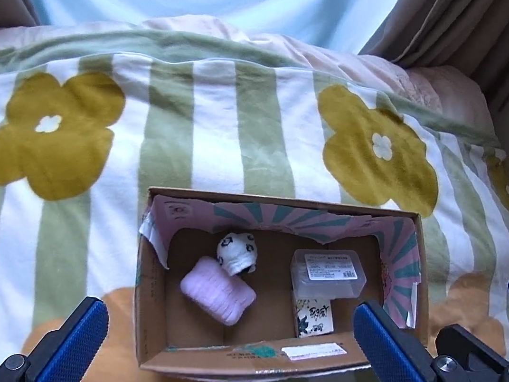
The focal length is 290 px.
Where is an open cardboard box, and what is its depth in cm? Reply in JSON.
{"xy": [155, 307], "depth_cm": 28.2}
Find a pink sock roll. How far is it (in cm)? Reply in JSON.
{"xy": [217, 295], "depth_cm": 30.0}
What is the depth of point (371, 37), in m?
0.651
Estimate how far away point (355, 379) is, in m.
0.312
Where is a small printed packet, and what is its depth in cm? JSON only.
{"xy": [312, 316], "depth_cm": 32.8}
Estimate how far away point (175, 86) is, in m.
0.398
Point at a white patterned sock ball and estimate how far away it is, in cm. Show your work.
Pixel: (236, 251)
Opposite edges: (216, 254), (257, 254)
Apparent size = 257 - 216 = 41 px
Real size ≈ 4.3 cm
Distance = focal length * real size / apparent size = 290 * 4.3 / 41 = 30.4 cm
